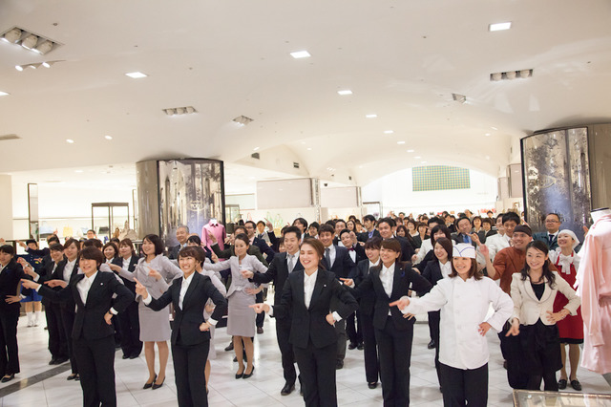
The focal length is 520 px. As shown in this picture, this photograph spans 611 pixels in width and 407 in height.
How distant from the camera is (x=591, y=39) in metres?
8.38

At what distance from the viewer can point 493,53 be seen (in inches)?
363

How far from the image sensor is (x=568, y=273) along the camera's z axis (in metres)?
5.07

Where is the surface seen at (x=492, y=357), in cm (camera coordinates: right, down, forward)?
(239, 198, 661)

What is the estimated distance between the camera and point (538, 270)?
4.34 metres

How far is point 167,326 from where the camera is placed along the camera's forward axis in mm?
5871

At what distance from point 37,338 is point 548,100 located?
11620mm

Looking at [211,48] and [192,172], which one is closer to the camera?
[211,48]

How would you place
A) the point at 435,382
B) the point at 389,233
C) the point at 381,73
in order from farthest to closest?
the point at 381,73 > the point at 389,233 > the point at 435,382

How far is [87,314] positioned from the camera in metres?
4.61

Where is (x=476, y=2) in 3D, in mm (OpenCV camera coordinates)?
(2379, -2790, 7156)

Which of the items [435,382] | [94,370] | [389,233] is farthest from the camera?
[389,233]

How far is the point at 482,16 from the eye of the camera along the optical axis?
25.1 ft

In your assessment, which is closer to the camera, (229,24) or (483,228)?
(229,24)

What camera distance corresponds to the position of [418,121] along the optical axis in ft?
52.2

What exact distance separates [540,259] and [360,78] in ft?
23.9

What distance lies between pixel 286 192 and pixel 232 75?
16.4 meters

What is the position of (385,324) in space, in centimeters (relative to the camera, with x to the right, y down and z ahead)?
(69, 105, 448)

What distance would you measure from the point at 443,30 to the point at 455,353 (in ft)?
19.5

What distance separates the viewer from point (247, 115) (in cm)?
1313

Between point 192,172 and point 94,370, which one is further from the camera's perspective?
point 192,172

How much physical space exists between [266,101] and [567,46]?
20.7 ft

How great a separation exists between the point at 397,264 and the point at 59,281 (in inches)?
156
